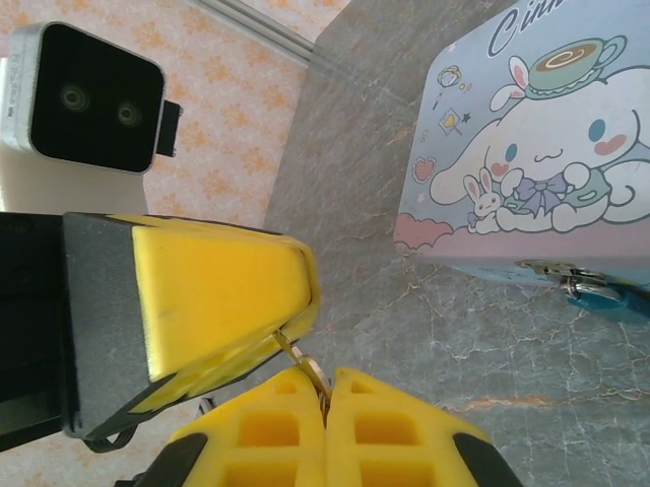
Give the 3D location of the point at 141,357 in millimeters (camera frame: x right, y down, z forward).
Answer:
(-42, 26, 89)

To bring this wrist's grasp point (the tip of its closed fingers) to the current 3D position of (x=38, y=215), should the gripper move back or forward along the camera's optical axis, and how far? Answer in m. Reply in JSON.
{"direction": "forward", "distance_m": 0.023}

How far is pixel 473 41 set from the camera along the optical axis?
21.2 centimetres

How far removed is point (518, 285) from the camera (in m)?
0.233

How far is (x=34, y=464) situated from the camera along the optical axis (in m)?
0.608

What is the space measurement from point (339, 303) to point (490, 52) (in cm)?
27.2

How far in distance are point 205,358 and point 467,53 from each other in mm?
207

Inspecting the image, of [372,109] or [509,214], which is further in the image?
[372,109]

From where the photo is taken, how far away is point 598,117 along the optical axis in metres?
0.139

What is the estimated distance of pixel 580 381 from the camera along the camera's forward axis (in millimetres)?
189

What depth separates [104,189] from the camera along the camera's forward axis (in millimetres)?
145

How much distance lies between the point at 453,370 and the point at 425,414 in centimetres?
20.4

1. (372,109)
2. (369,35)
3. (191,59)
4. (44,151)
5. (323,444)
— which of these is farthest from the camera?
(191,59)

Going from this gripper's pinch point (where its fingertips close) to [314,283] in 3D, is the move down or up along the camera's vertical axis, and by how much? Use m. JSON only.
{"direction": "up", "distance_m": 0.025}

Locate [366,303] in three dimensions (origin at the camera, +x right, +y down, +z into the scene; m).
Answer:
(0.034, 0.058, 0.365)

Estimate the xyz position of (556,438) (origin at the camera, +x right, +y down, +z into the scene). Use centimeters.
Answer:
(11.0, 9.7, 19.1)

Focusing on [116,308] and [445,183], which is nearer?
[116,308]

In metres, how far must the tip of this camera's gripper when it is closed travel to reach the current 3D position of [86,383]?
0.065

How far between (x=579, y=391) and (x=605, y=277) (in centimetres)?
7.0

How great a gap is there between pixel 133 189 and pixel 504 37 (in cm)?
18.4

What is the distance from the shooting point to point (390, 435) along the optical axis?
0.074 meters

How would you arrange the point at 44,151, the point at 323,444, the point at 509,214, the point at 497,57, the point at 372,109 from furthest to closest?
the point at 372,109 → the point at 497,57 → the point at 509,214 → the point at 44,151 → the point at 323,444

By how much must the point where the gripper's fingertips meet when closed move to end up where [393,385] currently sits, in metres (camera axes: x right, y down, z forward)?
(0.049, 0.075, 0.208)

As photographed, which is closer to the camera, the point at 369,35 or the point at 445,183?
the point at 445,183

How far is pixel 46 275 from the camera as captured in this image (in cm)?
11.5

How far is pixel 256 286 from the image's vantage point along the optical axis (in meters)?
0.090

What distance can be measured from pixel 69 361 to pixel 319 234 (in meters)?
0.394
